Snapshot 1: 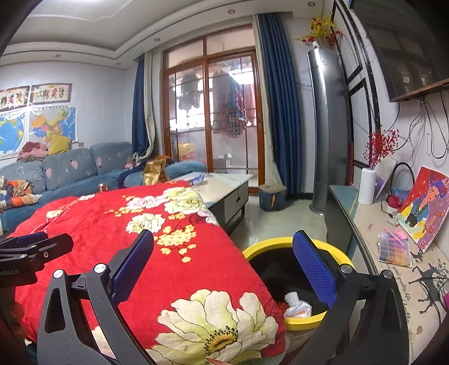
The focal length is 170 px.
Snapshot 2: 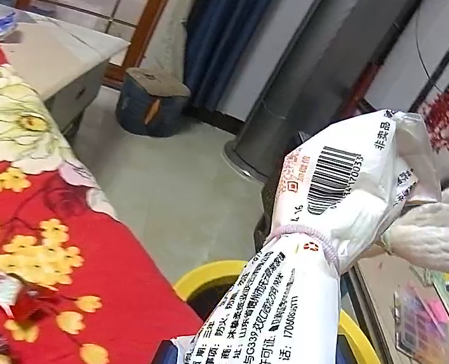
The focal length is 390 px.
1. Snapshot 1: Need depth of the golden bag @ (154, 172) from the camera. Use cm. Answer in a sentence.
The picture puts the golden bag @ (154, 172) at a depth of 112.0 cm.
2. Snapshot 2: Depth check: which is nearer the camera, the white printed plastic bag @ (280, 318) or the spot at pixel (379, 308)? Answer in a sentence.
Between the spot at pixel (379, 308) and the white printed plastic bag @ (280, 318), the nearer to the camera turns out to be the white printed plastic bag @ (280, 318).
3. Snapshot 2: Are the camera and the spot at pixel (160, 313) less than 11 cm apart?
No.
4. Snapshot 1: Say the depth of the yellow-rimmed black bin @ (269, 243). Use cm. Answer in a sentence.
The yellow-rimmed black bin @ (269, 243) is at a depth of 41.3 cm.
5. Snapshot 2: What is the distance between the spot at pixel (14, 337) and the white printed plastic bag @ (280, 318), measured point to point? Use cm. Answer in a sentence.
Between the spot at pixel (14, 337) and the white printed plastic bag @ (280, 318), the distance is 18.0 cm.
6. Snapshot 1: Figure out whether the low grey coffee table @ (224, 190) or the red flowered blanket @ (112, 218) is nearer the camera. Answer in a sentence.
Out of the red flowered blanket @ (112, 218) and the low grey coffee table @ (224, 190), closest to the camera is the red flowered blanket.
